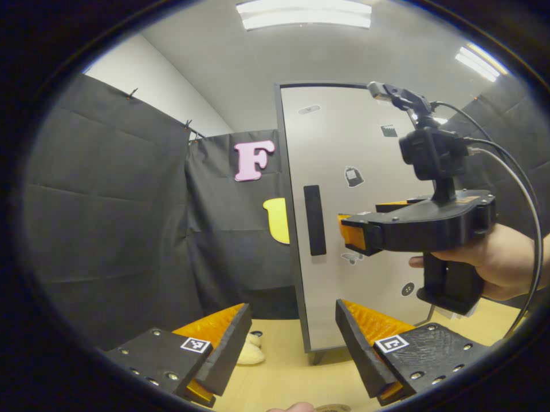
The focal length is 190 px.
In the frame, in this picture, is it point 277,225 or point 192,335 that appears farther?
point 277,225

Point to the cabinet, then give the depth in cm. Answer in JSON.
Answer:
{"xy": [336, 206], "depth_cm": 37.0}

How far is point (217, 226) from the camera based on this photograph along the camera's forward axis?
1090 mm

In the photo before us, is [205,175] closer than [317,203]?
No

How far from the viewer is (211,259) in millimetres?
1048

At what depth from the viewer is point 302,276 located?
36.6 centimetres

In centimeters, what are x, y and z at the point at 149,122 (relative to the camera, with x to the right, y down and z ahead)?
(-82.4, -60.6, 85.7)

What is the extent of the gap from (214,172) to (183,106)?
1.221 meters

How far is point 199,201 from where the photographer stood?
1130 mm

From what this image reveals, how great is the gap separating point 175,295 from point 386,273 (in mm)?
1033

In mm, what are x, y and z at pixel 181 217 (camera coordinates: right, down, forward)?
(-595, 77, 1053)

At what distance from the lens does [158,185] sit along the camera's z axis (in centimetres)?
93.0

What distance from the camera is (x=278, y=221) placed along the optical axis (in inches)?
43.94

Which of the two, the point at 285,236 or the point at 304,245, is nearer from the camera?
the point at 304,245

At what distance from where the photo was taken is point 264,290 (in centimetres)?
100.2

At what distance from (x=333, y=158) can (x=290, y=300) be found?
0.977 meters

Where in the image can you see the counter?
(290, 372)

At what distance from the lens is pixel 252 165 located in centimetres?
126.3

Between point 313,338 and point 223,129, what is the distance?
2.942 metres
